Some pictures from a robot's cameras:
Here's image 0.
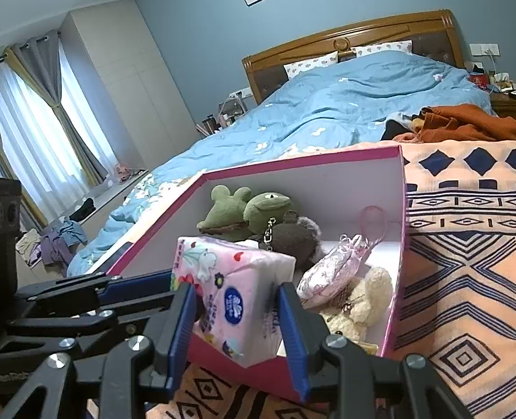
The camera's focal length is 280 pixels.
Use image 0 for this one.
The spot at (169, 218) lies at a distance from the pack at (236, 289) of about 11 in.
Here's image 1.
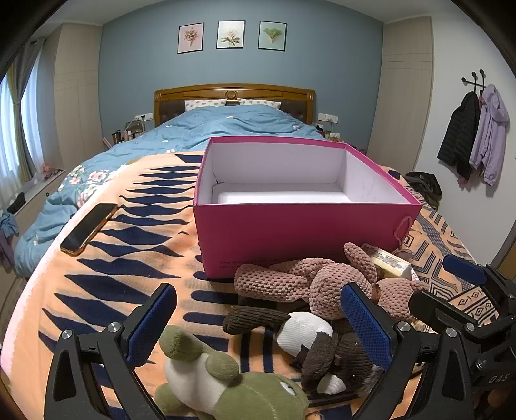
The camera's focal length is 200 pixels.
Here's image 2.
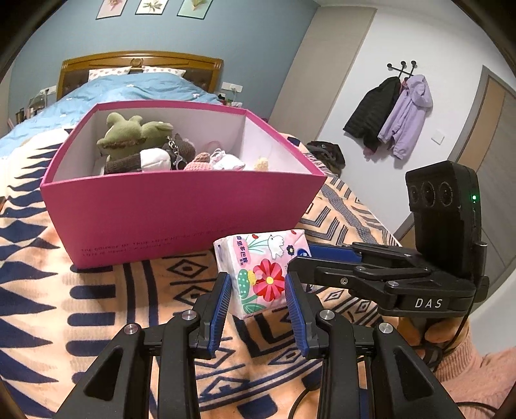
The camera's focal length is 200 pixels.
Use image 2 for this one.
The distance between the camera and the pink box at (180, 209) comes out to 6 in.
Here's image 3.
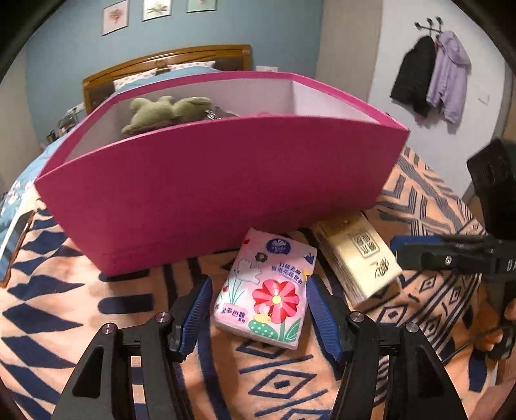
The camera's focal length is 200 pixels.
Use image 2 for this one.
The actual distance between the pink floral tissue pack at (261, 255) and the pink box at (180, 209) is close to 3 in.
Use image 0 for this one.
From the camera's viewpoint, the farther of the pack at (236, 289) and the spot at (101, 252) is the spot at (101, 252).
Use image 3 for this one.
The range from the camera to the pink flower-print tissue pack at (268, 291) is 5 in.
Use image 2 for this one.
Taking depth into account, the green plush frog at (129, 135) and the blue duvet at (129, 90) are 50 in apart.
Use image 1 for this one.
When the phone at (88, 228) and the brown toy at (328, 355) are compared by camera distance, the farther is the phone.
